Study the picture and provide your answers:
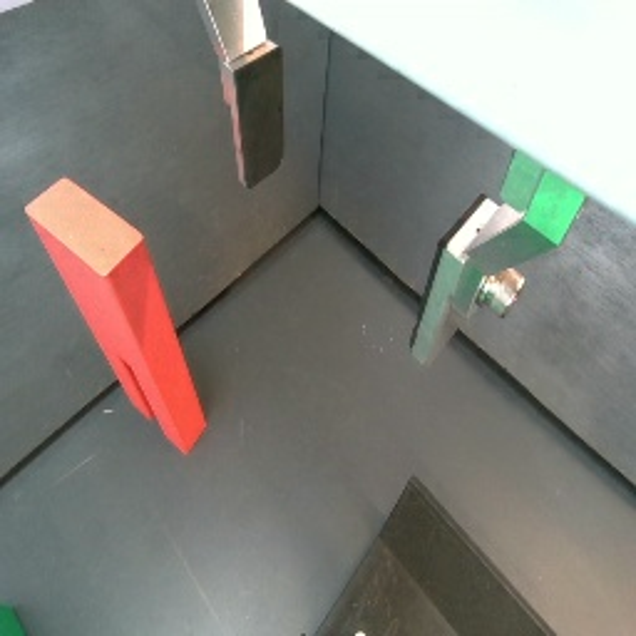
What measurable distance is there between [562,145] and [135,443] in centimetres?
30.6

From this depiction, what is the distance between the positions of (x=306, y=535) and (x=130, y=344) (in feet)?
0.492

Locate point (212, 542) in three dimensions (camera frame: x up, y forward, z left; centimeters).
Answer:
(-11.4, 26.4, 6.7)

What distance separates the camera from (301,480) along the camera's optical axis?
0.934 feet

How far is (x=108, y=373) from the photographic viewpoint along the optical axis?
30.8 centimetres

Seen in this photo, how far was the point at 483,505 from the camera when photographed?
0.276 m

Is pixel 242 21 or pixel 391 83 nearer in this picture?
pixel 242 21

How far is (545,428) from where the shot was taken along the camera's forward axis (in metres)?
0.304

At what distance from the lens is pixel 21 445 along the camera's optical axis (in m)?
0.280

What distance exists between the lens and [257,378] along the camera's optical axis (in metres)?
0.324

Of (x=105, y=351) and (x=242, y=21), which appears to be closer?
(x=242, y=21)

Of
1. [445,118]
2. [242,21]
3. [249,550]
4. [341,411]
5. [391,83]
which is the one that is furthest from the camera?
[391,83]

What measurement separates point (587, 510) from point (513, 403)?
7.2 centimetres

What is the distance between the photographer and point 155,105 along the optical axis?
0.321m

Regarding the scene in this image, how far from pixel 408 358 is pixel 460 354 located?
0.046 metres

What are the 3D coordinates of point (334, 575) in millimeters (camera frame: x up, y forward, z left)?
(-126, 255, -16)

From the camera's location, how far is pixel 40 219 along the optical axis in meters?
0.191
